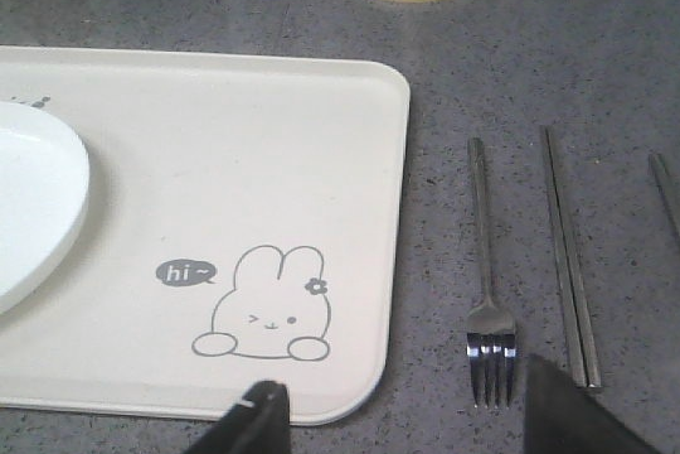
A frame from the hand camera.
Which side edge, right or left, would the tray located at (228, 265) leave the frame through if it took the shortest horizontal path out? left
Turning the photo upside down by spinning it 180 degrees, on which side would the tray located at (228, 265) appear, right or left? right
To move the white plate located at (43, 155) to the centre of the picture, should it be slid right or left? right
